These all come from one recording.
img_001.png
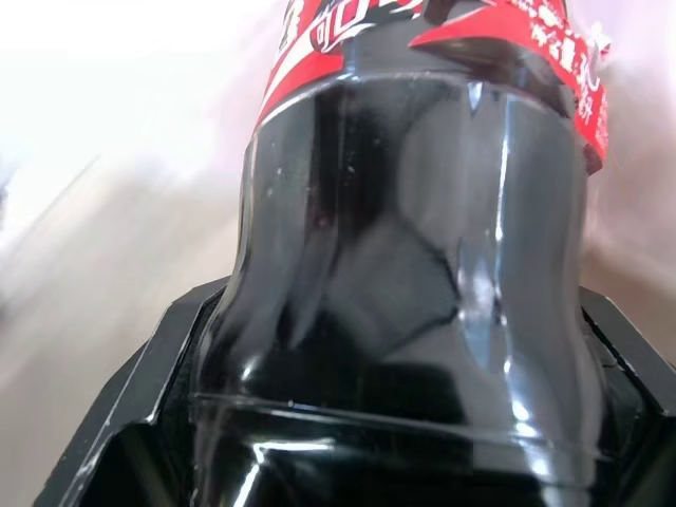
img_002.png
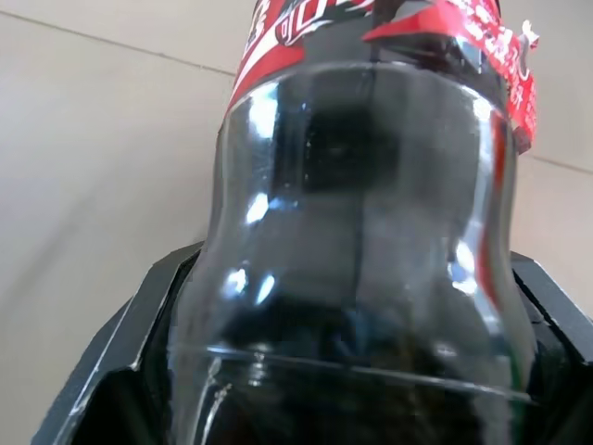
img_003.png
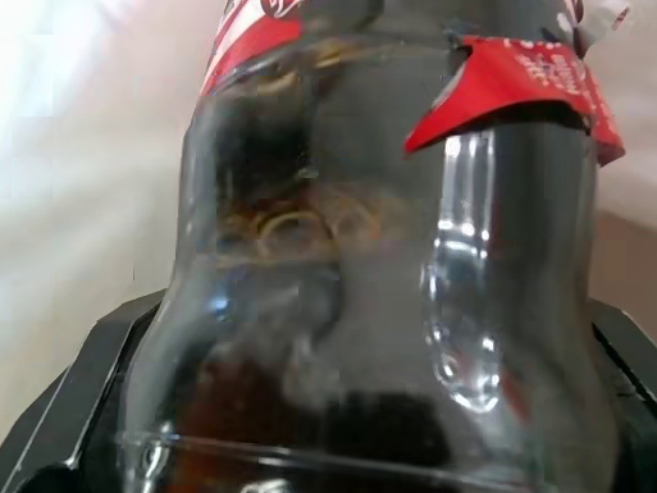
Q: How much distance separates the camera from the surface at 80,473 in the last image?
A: 5.6 centimetres
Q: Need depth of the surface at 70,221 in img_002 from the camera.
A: 10.9 centimetres
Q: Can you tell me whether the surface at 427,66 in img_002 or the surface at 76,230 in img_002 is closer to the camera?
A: the surface at 427,66 in img_002
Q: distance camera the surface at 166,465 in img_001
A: 6.0 centimetres
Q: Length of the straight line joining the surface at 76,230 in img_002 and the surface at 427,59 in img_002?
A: 10.3 centimetres
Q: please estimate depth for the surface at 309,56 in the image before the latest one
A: 6.8 centimetres
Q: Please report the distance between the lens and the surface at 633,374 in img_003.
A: 6.9 centimetres
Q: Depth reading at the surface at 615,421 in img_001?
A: 6.1 centimetres
